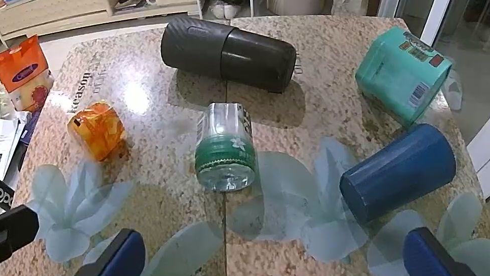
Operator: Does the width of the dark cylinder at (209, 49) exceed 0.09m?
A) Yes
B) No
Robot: B)
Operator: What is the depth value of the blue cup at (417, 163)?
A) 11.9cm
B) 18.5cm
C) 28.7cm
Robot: C)
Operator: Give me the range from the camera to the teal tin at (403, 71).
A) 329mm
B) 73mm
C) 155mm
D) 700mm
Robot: A)
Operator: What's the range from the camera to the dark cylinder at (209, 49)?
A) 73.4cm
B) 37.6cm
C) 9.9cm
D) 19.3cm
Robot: B)
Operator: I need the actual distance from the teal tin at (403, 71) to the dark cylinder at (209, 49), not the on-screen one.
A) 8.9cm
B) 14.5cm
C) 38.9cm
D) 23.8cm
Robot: D)
